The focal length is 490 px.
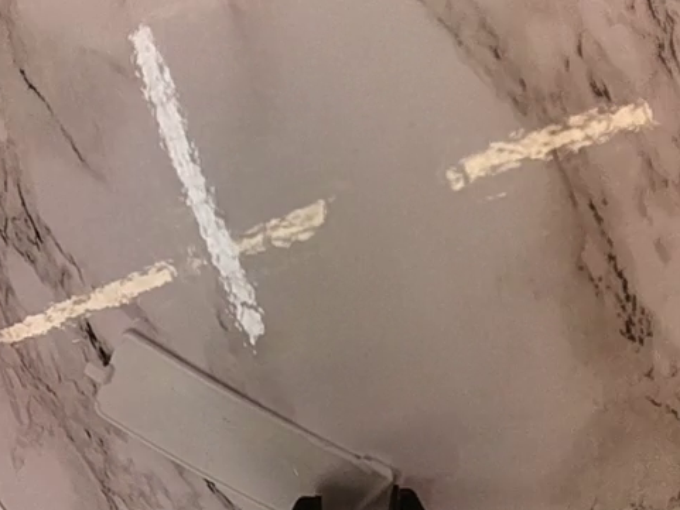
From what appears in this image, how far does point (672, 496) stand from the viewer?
91 mm

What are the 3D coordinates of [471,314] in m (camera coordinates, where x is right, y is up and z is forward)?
(0.023, -0.010, 0.084)

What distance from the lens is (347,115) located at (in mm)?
78

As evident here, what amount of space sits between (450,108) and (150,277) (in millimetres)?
62

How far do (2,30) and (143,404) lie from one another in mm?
86

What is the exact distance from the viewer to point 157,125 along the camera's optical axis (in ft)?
0.266

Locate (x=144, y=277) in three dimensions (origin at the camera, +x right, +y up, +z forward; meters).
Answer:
(-0.037, -0.004, 0.088)

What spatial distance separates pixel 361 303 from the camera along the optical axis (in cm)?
8.5

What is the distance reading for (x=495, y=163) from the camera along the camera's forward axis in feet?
0.255

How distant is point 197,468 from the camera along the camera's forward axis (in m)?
0.098

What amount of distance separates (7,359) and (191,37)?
8.5cm

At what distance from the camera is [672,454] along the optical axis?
0.288 feet

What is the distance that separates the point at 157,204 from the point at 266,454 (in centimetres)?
5.5

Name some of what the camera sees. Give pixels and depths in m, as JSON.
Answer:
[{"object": "plain white cover plate", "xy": [221, 420], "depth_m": 0.094}]

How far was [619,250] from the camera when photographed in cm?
7.9
